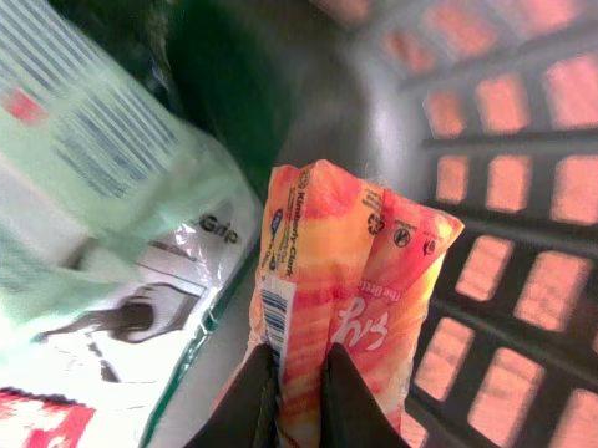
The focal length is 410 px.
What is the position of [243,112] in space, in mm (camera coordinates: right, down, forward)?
(-18, -36, 129)

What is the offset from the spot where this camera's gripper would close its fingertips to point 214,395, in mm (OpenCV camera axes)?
(-29, 30, 55)

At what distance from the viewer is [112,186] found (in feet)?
0.319

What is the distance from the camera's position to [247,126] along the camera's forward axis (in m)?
0.130

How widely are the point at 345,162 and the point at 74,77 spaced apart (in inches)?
3.56

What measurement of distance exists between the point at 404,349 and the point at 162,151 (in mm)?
79

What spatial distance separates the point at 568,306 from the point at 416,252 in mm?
51

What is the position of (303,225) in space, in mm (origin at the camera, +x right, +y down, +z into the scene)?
(1, 0, 82)

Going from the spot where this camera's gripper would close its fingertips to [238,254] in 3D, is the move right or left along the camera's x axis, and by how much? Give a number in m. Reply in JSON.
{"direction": "left", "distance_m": 0.018}

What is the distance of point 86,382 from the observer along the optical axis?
0.119 meters

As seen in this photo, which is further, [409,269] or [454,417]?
[454,417]

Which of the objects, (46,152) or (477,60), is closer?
(46,152)

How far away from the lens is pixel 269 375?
80 mm

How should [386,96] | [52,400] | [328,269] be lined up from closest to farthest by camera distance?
[328,269] < [52,400] < [386,96]

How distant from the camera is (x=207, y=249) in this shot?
131 mm

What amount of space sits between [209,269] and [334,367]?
0.068 m

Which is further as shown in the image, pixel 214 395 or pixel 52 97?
pixel 214 395

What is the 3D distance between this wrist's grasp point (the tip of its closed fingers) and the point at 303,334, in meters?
0.019

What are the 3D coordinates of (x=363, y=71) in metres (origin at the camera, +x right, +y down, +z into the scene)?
(0.022, -0.054, 0.142)

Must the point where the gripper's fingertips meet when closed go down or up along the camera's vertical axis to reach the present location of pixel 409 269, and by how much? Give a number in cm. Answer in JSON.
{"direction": "up", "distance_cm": 2.3}

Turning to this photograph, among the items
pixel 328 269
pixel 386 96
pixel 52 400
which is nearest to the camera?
pixel 328 269

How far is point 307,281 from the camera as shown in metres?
0.081

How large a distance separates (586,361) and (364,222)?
7.1 cm

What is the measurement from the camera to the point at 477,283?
0.433 ft

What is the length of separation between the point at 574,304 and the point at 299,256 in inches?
3.17

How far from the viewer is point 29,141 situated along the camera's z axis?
3.48 inches

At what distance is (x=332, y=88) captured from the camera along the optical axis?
5.56 inches
